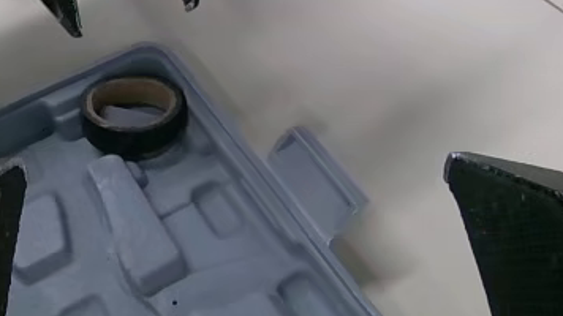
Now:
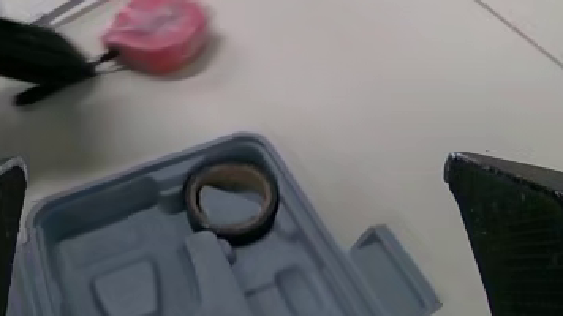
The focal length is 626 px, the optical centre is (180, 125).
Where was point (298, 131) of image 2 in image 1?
[202, 36]
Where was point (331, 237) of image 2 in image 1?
[247, 147]
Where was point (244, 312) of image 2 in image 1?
[160, 236]
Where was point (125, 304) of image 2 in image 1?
[30, 244]
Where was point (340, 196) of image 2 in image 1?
[253, 101]
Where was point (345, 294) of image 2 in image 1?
[266, 203]
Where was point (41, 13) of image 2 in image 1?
out of view
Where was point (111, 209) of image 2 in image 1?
[3, 142]
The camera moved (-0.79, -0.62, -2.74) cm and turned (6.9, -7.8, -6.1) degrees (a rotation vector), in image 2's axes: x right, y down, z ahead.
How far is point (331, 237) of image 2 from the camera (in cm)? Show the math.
Same point in image 1: (247, 147)
Lens distortion: small
Without the rotation = (247, 147) rotated by (-6.9, 7.8, 6.1) degrees = (329, 237)
Disparity in x = 329 − 331 = -2 px, too small to triangulate
Estimated depth ≈ 25.7 cm
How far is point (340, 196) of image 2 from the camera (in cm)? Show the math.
Same point in image 1: (253, 101)
Lens distortion: small
Without the rotation = (253, 101) rotated by (-6.9, 7.8, 6.1) degrees = (340, 190)
Disparity in y = 190 − 196 = -6 px, too small to triangulate
Estimated depth ≈ 29.3 cm
